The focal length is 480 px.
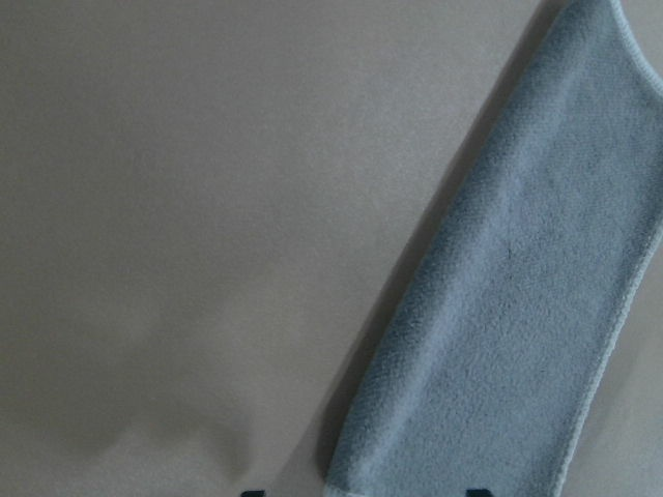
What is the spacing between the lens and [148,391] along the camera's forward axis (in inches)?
5.85

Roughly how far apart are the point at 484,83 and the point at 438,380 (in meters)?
0.127

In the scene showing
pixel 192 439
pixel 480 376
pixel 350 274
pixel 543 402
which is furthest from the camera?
pixel 543 402

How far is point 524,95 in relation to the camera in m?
0.213

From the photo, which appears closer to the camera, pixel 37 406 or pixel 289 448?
pixel 37 406

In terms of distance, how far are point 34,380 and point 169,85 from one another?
94mm

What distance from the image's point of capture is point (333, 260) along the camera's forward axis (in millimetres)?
176

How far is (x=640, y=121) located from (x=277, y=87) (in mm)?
203

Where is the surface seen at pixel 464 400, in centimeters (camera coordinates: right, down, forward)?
(5.7, 6.4, 20.5)

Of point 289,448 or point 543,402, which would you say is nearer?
point 289,448

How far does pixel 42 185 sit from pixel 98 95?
3.0 cm

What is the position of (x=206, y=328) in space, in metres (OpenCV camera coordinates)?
(-0.041, 0.025, 0.156)

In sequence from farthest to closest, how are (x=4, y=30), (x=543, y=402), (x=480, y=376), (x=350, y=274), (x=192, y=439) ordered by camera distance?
(x=543, y=402), (x=480, y=376), (x=350, y=274), (x=192, y=439), (x=4, y=30)

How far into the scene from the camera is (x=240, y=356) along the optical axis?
0.531 feet

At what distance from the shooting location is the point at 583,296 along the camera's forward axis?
0.785 ft

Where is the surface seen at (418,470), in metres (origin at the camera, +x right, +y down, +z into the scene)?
(0.035, 0.089, 0.194)

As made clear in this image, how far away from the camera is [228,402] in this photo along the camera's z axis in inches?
6.33

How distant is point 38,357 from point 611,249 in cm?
25.5

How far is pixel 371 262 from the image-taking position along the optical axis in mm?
184

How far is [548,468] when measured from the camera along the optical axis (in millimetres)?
233

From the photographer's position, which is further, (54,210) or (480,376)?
(480,376)

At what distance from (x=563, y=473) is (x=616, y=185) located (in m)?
0.148

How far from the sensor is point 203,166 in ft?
0.501
